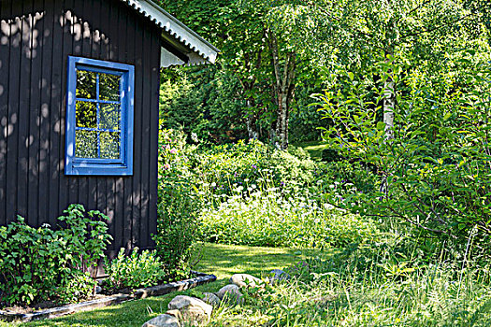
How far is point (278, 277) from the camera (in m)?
5.79
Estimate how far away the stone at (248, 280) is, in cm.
569.3
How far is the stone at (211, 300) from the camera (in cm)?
492.6
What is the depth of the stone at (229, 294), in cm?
517.6
